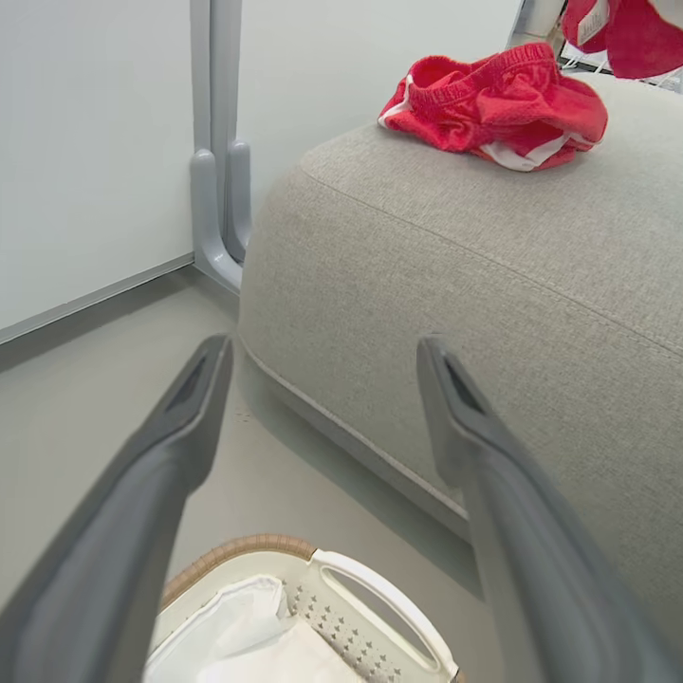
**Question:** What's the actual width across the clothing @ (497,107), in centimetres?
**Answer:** ~8.9cm

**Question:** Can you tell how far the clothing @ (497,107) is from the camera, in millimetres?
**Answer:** ~361mm

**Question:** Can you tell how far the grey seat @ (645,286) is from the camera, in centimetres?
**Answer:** ~31.1cm

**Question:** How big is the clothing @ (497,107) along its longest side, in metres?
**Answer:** ~0.183m

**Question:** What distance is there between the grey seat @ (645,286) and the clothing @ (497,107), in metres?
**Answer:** ~0.179m

